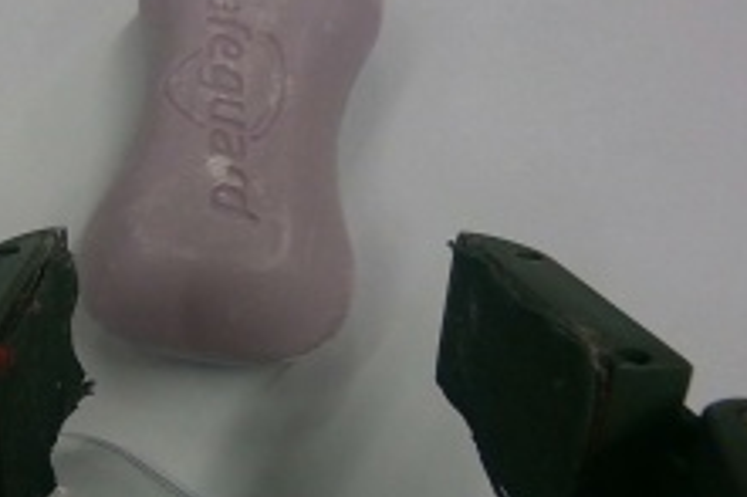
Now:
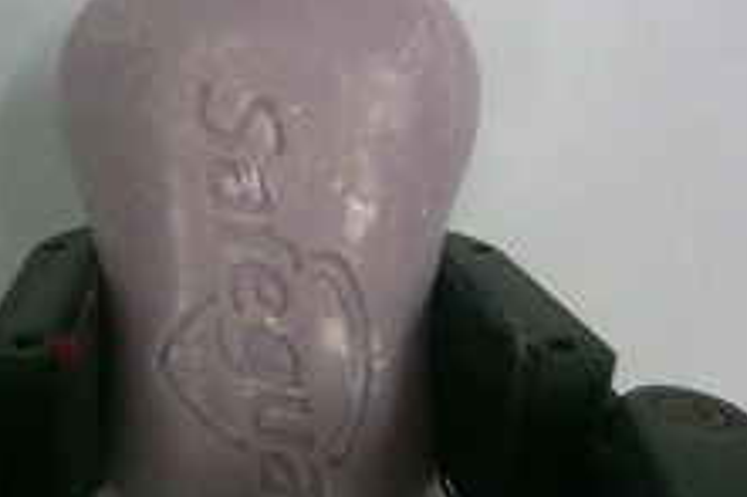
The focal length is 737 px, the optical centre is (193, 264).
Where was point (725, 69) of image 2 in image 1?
[613, 43]
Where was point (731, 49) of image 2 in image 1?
[616, 30]
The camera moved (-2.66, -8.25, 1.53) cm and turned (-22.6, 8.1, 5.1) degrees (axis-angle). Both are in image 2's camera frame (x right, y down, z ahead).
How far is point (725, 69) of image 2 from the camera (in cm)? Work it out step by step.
Same point in image 1: (613, 43)
Lens distortion: small
Corrected for the turn = (613, 43) rotated by (22.6, -8.1, -5.1) degrees = (525, -347)
Parallax in y = -347 - 69 = -416 px
Pixels from centre = -347 - 264 = -611 px
Depth = (focal length × move down - pixels from centre × move ahead) / parallax = (737 × (-8.25) - (-611) × 1.53) / (-416) = (-6080.25 - (-934.83)) / (-416) = -5145.42 / (-416) = 12.4 cm
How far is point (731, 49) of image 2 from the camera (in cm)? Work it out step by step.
Same point in image 1: (616, 30)
Lens distortion: small
Corrected for the turn = (616, 30) rotated by (22.6, -8.1, -5.1) degrees = (530, -365)
Parallax in y = -365 - 49 = -414 px
Pixels from centre = -365 - 264 = -629 px
Depth = (focal length × move down - pixels from centre × move ahead) / parallax = (737 × (-8.25) - (-629) × 1.53) / (-414) = (-6080.25 - (-962.37)) / (-414) = -5117.88 / (-414) = 12.4 cm
